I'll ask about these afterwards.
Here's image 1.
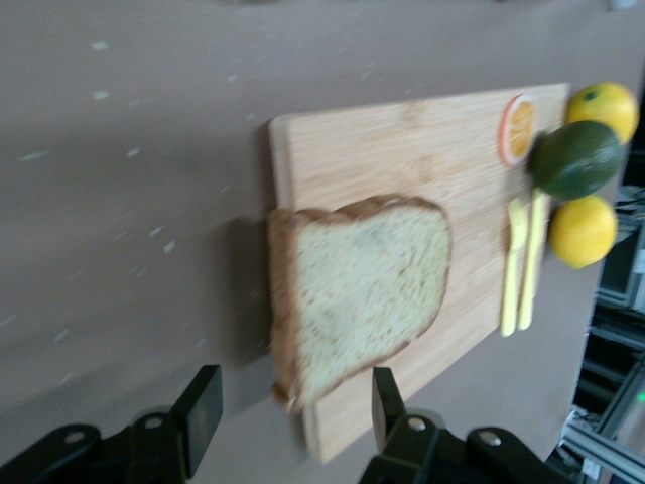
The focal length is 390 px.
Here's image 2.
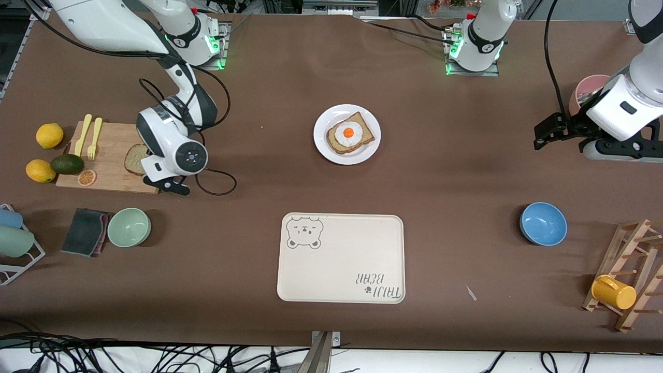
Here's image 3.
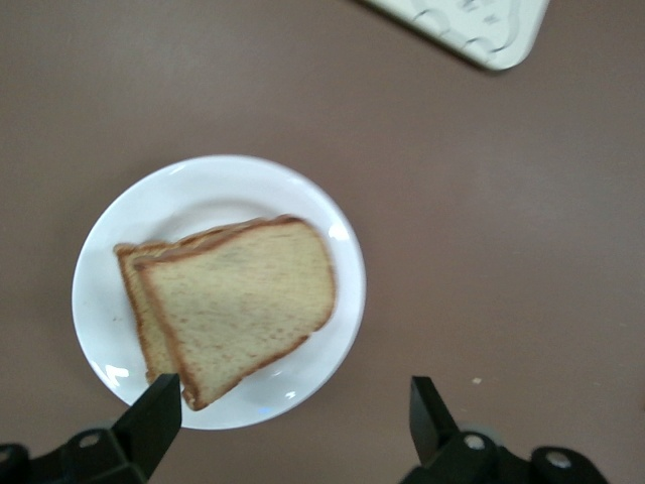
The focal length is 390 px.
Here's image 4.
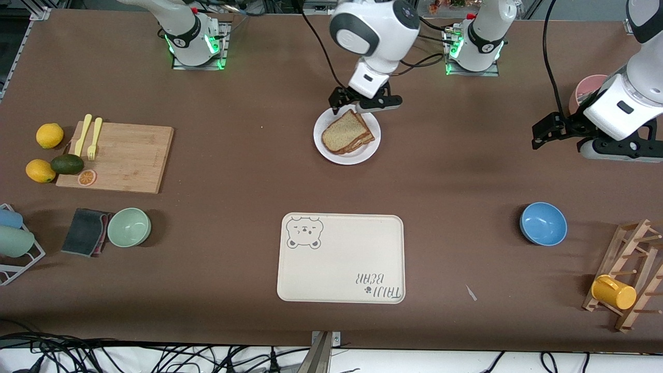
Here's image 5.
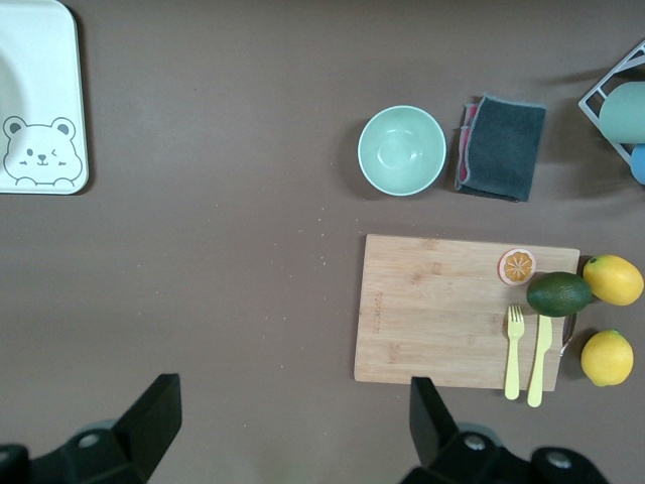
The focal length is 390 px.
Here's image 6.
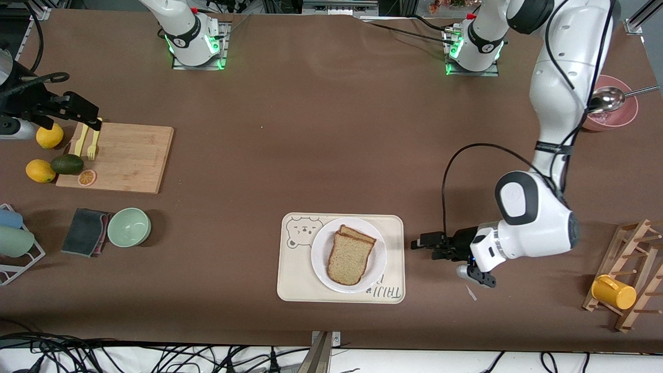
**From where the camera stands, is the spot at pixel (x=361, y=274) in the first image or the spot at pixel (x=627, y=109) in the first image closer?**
the spot at pixel (x=361, y=274) in the first image

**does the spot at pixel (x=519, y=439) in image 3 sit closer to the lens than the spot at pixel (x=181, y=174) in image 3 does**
no

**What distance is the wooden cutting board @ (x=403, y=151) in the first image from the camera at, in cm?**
24.7 cm

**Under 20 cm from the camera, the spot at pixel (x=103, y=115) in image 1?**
yes

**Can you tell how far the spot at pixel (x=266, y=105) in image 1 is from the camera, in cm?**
19.5 cm

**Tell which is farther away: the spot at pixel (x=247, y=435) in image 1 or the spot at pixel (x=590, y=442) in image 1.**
the spot at pixel (x=590, y=442) in image 1

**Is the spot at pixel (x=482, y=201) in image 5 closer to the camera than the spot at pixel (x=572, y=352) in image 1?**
yes

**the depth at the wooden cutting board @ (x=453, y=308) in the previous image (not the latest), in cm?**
60.3 cm

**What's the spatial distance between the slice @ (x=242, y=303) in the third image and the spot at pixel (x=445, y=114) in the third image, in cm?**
25.9 cm

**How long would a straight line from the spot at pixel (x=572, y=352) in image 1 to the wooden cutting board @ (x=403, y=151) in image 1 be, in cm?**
63.8 cm

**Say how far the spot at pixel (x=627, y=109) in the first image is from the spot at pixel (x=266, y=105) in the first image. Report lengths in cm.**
36.7 cm

